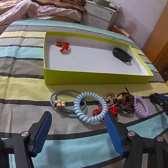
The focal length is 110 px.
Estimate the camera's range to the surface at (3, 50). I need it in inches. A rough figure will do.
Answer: 7
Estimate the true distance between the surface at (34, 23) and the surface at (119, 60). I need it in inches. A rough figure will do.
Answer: 13
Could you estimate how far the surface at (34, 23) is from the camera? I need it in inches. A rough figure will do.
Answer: 13
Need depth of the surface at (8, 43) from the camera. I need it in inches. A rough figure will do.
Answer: 8
